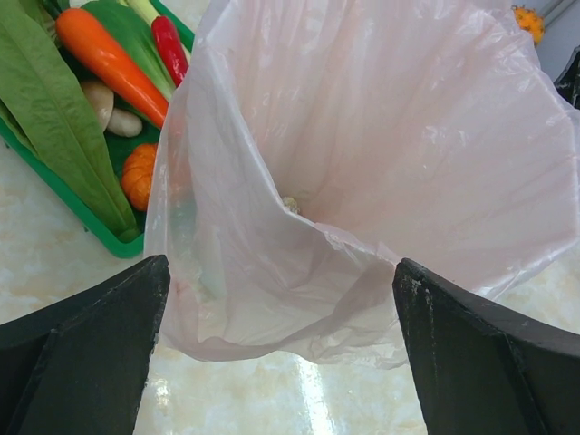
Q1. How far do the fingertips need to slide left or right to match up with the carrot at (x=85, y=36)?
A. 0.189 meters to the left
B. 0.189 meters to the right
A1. A

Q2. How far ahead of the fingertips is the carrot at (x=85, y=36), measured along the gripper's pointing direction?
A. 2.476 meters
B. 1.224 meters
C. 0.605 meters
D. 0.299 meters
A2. D

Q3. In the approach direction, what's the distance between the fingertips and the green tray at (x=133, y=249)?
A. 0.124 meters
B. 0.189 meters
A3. A

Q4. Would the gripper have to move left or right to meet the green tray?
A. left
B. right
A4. A

